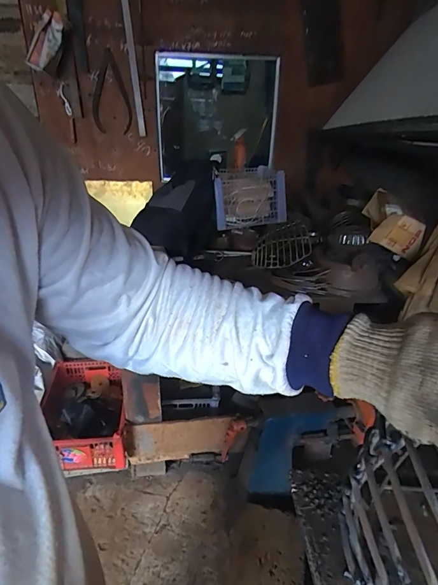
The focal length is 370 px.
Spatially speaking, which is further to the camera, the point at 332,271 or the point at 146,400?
the point at 146,400

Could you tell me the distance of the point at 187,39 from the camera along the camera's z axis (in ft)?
5.169

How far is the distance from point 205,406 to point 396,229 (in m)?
0.889

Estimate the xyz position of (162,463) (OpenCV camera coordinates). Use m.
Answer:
(-0.216, 0.656, 1.403)

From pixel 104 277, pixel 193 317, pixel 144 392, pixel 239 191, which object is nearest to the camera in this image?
pixel 104 277

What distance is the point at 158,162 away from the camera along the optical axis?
1.926 metres

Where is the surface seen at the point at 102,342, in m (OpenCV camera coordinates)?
(-0.107, 0.046, 0.337)

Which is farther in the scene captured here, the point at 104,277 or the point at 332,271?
the point at 332,271

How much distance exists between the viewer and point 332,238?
3.882ft

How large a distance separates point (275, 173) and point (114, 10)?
3.282 ft

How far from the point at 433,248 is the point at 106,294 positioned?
2.770 ft

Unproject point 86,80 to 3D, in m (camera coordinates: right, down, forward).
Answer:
(-0.616, -0.983, 1.698)

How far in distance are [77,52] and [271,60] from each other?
2.890ft

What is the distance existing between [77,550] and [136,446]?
3.707ft

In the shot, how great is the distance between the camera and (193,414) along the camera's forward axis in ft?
4.493

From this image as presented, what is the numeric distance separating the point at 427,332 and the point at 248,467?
1.124 metres

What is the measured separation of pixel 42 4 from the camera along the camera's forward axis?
148.6 centimetres

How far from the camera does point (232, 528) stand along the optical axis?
120.9 cm

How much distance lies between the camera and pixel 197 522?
48.77 inches

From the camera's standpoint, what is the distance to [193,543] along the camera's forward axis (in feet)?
3.857

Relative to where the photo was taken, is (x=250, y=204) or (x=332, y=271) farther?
(x=250, y=204)

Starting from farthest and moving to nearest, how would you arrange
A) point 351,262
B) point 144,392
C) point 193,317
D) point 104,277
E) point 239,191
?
point 239,191, point 144,392, point 351,262, point 193,317, point 104,277

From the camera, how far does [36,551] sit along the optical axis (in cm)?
23.0
